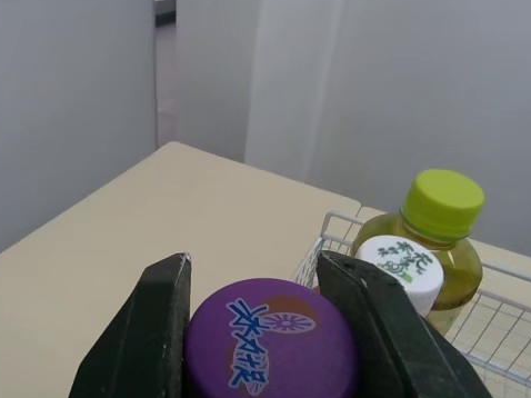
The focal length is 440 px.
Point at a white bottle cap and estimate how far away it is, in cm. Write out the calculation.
Pixel: (401, 257)
Endpoints: (373, 236), (437, 293)
Size in the image = sqrt((437 - 373)^2 + (293 - 236)^2) = 86 px
Real size: about 2.9 cm
Depth = focal length * real size / size in the image = 440 * 2.9 / 86 = 14.8 cm
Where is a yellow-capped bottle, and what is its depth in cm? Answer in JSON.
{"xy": [443, 201], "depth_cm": 19.1}
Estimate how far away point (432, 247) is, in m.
0.206
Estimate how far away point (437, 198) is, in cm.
19.3
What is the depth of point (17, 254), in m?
0.602
